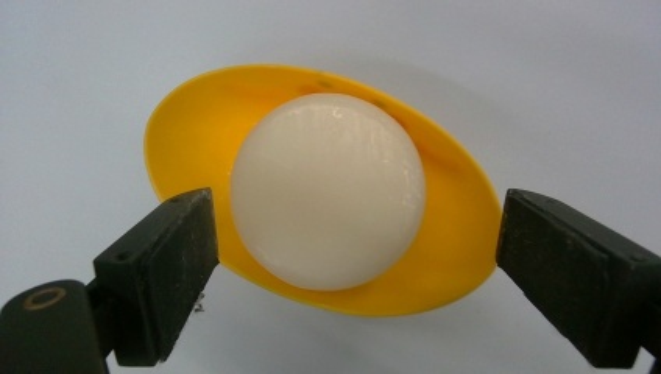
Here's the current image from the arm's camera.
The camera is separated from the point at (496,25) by 6.2 in.
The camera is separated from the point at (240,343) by 6.9 in.
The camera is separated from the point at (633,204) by 5.9 in.
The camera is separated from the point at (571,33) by 6.1 in.
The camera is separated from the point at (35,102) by 7.7 in.
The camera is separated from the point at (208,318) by 7.0 in.
